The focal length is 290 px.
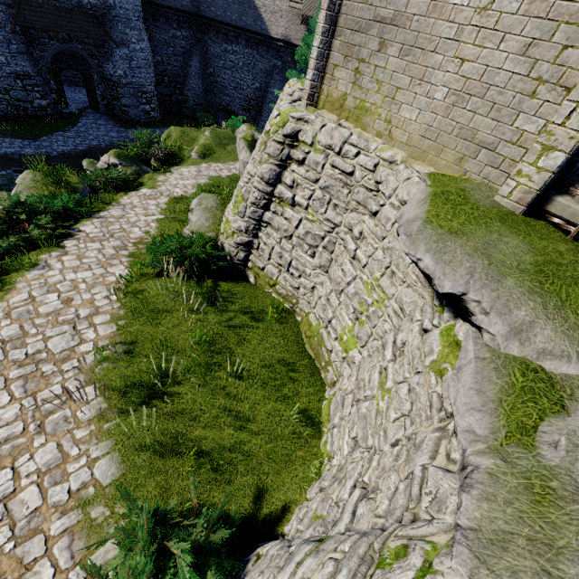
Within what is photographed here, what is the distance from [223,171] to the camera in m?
15.7

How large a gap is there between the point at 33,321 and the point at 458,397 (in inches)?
301

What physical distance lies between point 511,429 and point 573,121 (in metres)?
3.79

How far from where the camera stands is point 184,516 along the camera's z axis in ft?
14.1

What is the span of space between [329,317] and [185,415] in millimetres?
3488

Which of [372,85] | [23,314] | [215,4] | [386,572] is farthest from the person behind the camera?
[215,4]

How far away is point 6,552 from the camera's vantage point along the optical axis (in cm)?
374

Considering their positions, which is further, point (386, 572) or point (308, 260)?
point (308, 260)

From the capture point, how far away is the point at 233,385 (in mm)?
5945

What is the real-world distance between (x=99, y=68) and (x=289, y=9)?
52.4 ft

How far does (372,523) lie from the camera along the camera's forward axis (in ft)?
8.93

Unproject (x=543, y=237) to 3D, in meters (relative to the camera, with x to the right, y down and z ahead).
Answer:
(3.34, -0.68, 3.81)

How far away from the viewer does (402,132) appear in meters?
5.43

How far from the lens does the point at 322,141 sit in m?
6.20

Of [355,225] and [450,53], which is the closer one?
[450,53]

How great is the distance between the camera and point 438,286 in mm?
3242

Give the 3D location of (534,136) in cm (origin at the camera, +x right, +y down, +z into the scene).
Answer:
(349, -219, 413)

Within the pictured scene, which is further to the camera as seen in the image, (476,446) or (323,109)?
(323,109)

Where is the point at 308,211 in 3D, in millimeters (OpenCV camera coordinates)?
(460, -1849, 6840)

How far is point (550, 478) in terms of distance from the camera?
194cm

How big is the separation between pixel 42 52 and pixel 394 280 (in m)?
30.2

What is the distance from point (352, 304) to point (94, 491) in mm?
5279

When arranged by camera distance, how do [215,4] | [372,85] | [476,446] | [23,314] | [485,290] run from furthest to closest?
[215,4] → [23,314] → [372,85] → [485,290] → [476,446]
